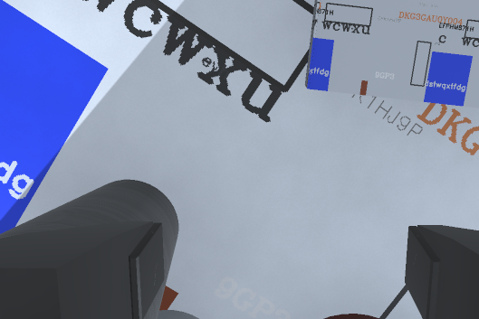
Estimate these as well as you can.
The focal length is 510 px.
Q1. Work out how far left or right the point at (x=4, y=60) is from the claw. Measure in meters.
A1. 0.141 m left.

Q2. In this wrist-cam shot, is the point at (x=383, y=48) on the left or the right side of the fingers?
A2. Right.

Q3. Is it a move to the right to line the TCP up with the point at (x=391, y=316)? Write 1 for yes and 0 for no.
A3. 1

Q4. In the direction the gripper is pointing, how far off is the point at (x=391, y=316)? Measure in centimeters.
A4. 13.5 cm.

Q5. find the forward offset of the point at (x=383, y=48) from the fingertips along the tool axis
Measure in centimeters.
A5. 11.0 cm.

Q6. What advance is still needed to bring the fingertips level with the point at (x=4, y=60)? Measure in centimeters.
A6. 13.2 cm.

